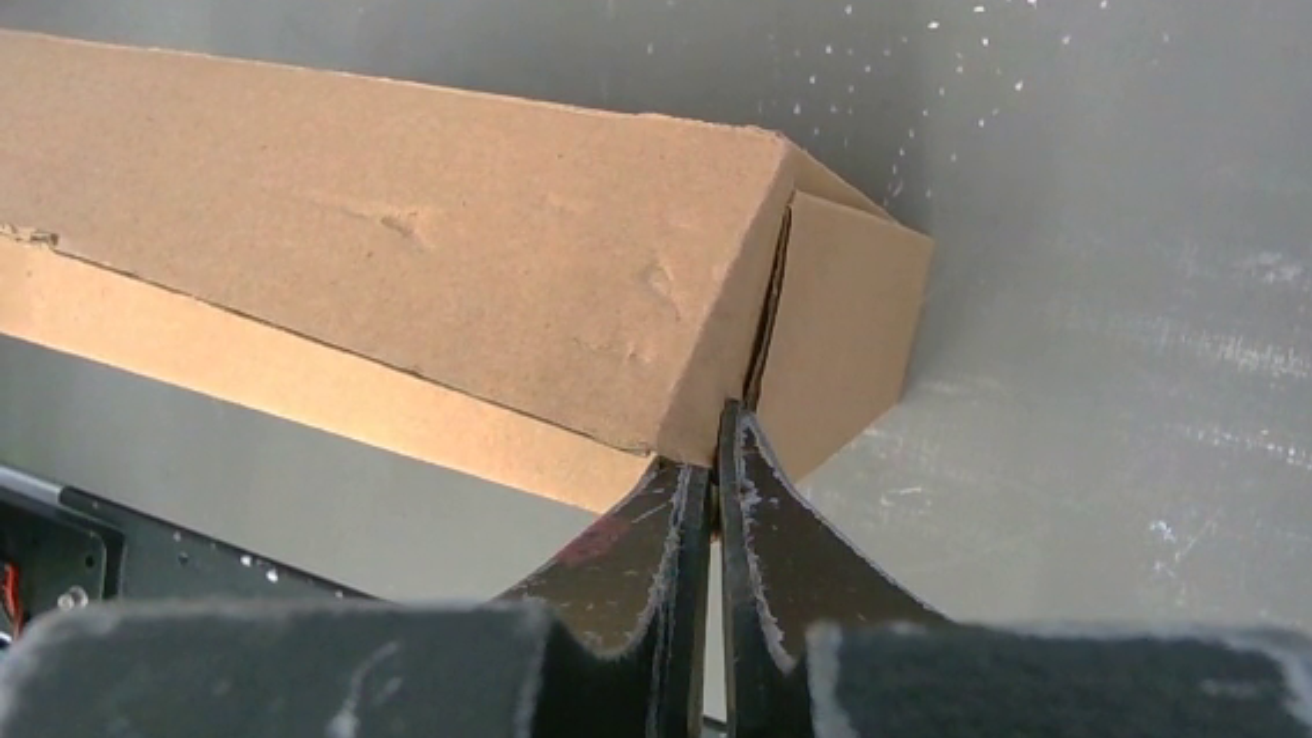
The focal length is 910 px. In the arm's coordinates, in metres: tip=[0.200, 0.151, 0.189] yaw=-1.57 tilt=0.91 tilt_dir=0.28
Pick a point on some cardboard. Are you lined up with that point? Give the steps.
Cardboard: at (517, 292)
Going straight down, the gripper lands at: (814, 390)
Error right in the image ~ -0.030 m
Error up in the image ~ 0.022 m
Image right, in the arm's axes = (cos(yaw), sin(yaw)) = (cos(-1.57), sin(-1.57)) = (0.001, -1.000)
Image up, in the arm's axes = (-sin(yaw), cos(yaw)) = (1.000, 0.001)
Move = error right * image right + error up * image up = -0.030 * (0.001, -1.000) + 0.022 * (1.000, 0.001) = (0.022, 0.030) m
Goal = tip + move = (0.200, 0.151) + (0.022, 0.030) = (0.222, 0.181) m
Distance to move = sqrt(0.022**2 + 0.030**2) = 0.037 m
Lined up (within 0.02 m)? 0.037 >= 0.02, so no
